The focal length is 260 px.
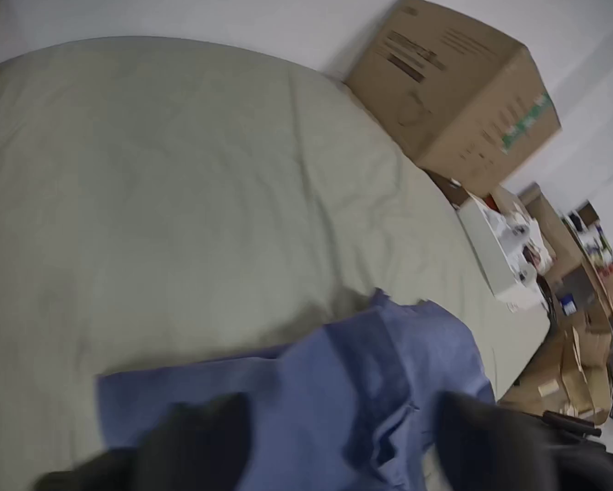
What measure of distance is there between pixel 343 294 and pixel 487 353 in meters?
0.295

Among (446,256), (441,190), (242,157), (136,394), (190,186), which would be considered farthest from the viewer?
(441,190)

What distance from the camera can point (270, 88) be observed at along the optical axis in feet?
1.897

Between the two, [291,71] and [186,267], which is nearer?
[186,267]

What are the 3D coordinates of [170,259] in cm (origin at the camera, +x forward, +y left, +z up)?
(22.3, 12.6, -0.9)

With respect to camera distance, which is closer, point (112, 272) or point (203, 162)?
point (112, 272)

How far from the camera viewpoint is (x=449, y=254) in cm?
46.7

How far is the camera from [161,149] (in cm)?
30.3

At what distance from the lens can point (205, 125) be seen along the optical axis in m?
0.372

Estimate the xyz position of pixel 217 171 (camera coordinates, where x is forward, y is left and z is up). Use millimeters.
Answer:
(320, 114, 96)

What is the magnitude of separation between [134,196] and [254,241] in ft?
0.472

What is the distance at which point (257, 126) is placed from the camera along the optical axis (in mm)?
431

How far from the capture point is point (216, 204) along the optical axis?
0.934 ft

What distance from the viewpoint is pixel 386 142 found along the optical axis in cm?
69.3

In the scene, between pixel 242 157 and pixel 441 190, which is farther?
pixel 441 190

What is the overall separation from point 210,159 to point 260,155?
8.0 cm

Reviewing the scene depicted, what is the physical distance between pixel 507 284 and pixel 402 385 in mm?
456

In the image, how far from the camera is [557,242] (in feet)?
3.515

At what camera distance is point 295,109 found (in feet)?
1.812

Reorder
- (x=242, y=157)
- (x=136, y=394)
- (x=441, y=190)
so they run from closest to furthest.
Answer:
(x=136, y=394), (x=242, y=157), (x=441, y=190)

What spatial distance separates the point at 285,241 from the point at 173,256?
122 mm

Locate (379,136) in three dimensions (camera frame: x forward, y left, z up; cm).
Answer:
(69.7, -19.7, 31.8)

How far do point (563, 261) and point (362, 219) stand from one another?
5.170 feet
